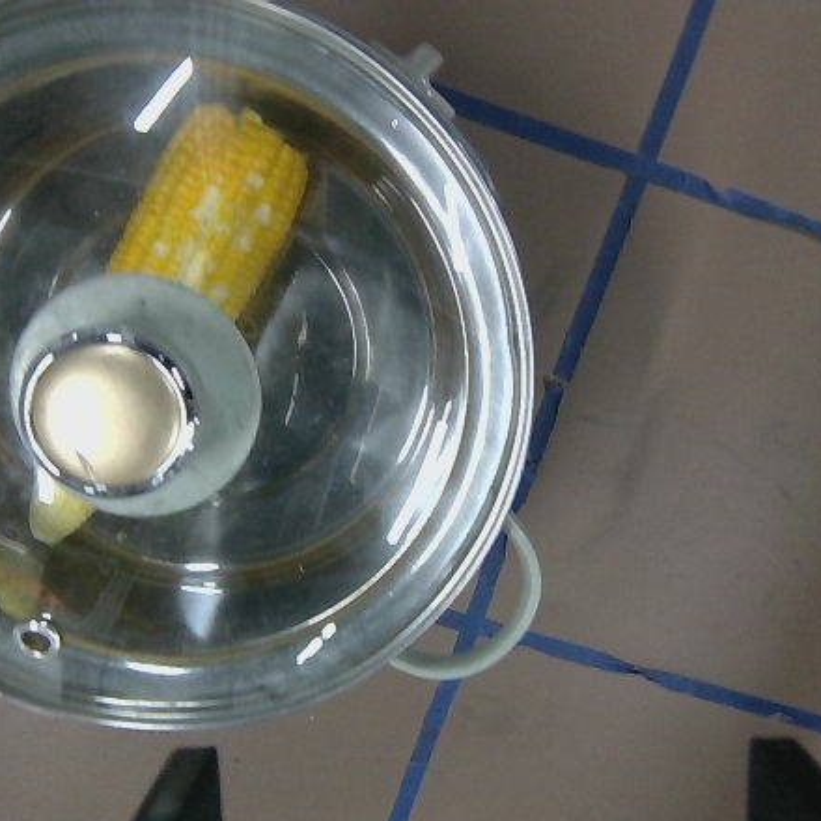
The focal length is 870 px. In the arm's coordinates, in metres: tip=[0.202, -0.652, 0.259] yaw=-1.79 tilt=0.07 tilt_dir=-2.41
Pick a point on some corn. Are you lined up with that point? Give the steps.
Corn: pixel (213, 219)
Where the gripper would land: (426, 555)
Error right in the picture: about -0.069 m
Error up in the picture: about 0.116 m
Picture right, in the arm's axes = (cos(yaw), sin(yaw)) = (cos(-1.79), sin(-1.79)) = (-0.217, -0.976)
Picture up, in the arm's axes = (-sin(yaw), cos(yaw)) = (0.976, -0.217)
Move = error right * picture right + error up * picture up = -0.069 * (-0.217, -0.976) + 0.116 * (0.976, -0.217) = (0.128, 0.042) m
New position = tip + move = (0.202, -0.652) + (0.128, 0.042) = (0.330, -0.610) m
Length of the move = sqrt(0.128^2 + 0.042^2) = 0.135 m
Lined up (within 0.02 m)? 0.135 >= 0.02, so no
